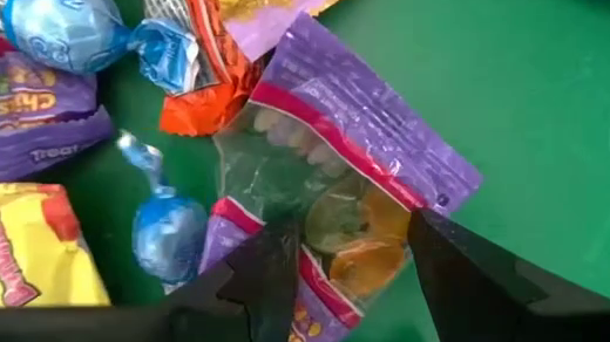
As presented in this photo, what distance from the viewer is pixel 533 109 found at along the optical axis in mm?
105

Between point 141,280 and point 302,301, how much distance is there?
1.80 inches

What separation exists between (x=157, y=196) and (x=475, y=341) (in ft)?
0.264

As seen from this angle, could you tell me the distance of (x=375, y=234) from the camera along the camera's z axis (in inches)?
4.11

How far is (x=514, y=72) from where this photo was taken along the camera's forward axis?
104 millimetres

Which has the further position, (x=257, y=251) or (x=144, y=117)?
(x=144, y=117)

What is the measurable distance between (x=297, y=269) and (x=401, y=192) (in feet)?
0.110

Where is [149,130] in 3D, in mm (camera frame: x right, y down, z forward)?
(-42, -11, 104)

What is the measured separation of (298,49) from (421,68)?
0.040 metres

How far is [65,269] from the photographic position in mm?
93

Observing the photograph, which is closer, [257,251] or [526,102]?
[257,251]

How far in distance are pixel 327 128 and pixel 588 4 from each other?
0.274 ft

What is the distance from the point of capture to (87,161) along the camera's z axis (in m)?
0.105

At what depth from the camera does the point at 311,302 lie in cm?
10.6

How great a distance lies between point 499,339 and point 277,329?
4.2 cm

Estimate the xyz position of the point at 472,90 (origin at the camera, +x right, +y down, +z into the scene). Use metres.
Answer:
(0.047, -0.023, 0.105)

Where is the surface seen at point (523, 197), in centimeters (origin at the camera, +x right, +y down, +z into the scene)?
(6.4, 0.8, 10.8)

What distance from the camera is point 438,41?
0.103 m

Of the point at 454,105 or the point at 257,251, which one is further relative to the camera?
the point at 454,105

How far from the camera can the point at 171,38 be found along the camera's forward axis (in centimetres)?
8.8

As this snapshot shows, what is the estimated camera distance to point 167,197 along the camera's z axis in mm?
99
